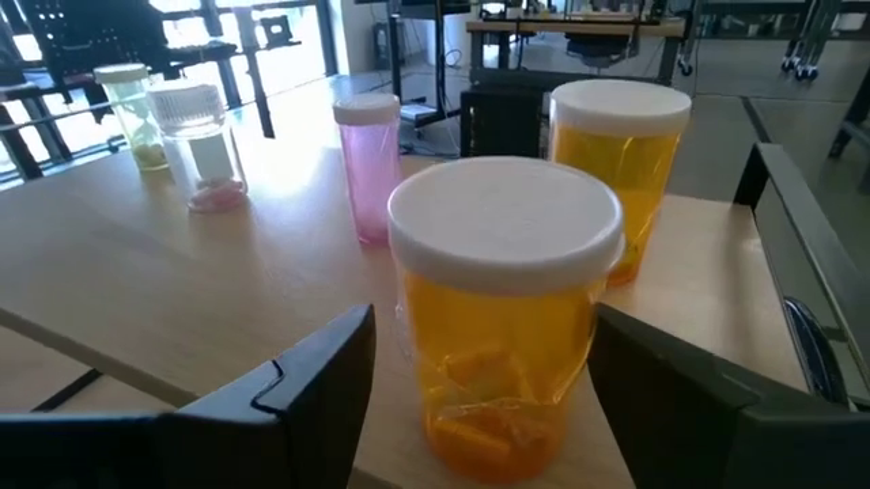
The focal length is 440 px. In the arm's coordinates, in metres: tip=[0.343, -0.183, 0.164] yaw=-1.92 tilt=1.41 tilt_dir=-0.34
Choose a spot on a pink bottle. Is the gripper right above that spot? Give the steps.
Pink bottle: pixel (369, 165)
Where the gripper would land: (487, 320)
Error right in the picture ≈ -0.040 m
Error up in the picture ≈ 0.084 m
Picture right, in the arm's axes = (cos(yaw), sin(yaw)) = (cos(-1.92), sin(-1.92)) = (-0.342, -0.940)
Picture up, in the arm's axes = (-sin(yaw), cos(yaw)) = (0.940, -0.342)
Move = error right * picture right + error up * picture up = -0.040 * (-0.342, -0.940) + 0.084 * (0.940, -0.342) = (0.093, 0.009) m
Target = tip + move = (0.343, -0.183) + (0.093, 0.009) = (0.436, -0.174) m
Distance to move = sqrt(0.093^2 + 0.009^2) = 0.093 m
Lined up (within 0.02 m)? 0.093 >= 0.02, so no
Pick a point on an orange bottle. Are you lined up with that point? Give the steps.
Orange bottle: pixel (505, 304)
Where the gripper would land: (487, 320)
Error right in the picture ≈ 0.002 m
Error up in the picture ≈ -0.025 m (as if seen from straight overhead; perspective puts the point's pixel above the landing spot)
Picture right, in the arm's axes = (cos(yaw), sin(yaw)) = (cos(-1.92), sin(-1.92)) = (-0.342, -0.940)
Picture up, in the arm's axes = (-sin(yaw), cos(yaw)) = (0.940, -0.342)
Move = error right * picture right + error up * picture up = 0.002 * (-0.342, -0.940) + (-0.025) * (0.940, -0.342) = (-0.024, 0.007) m
Target = tip + move = (0.343, -0.183) + (-0.024, 0.007) = (0.319, -0.176) m
Distance to move = sqrt((-0.024)^2 + 0.007^2) = 0.025 m
Lined up (within 0.02 m)? 0.025 >= 0.02, so no
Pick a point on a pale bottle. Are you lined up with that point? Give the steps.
Pale bottle: pixel (201, 146)
Where the gripper would land: (487, 320)
Error right in the picture ≈ -0.131 m
Error up in the picture ≈ 0.127 m
Picture right, in the arm's axes = (cos(yaw), sin(yaw)) = (cos(-1.92), sin(-1.92)) = (-0.342, -0.940)
Picture up, in the arm's axes = (-sin(yaw), cos(yaw)) = (0.940, -0.342)
Move = error right * picture right + error up * picture up = -0.131 * (-0.342, -0.940) + 0.127 * (0.940, -0.342) = (0.164, 0.080) m
Target = tip + move = (0.343, -0.183) + (0.164, 0.080) = (0.507, -0.103) m
Distance to move = sqrt(0.164^2 + 0.080^2) = 0.182 m
Lined up (within 0.02 m)? 0.182 >= 0.02, so no
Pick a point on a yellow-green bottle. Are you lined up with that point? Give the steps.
Yellow-green bottle: pixel (125, 116)
Where the gripper would land: (487, 320)
Error right in the picture ≈ -0.206 m
Error up in the picture ≈ 0.184 m
Picture right, in the arm's axes = (cos(yaw), sin(yaw)) = (cos(-1.92), sin(-1.92)) = (-0.342, -0.940)
Picture up, in the arm's axes = (-sin(yaw), cos(yaw)) = (0.940, -0.342)
Move = error right * picture right + error up * picture up = -0.206 * (-0.342, -0.940) + 0.184 * (0.940, -0.342) = (0.243, 0.131) m
Target = tip + move = (0.343, -0.183) + (0.243, 0.131) = (0.586, -0.052) m
Distance to move = sqrt(0.243^2 + 0.131^2) = 0.276 m
Lined up (within 0.02 m)? 0.276 >= 0.02, so no
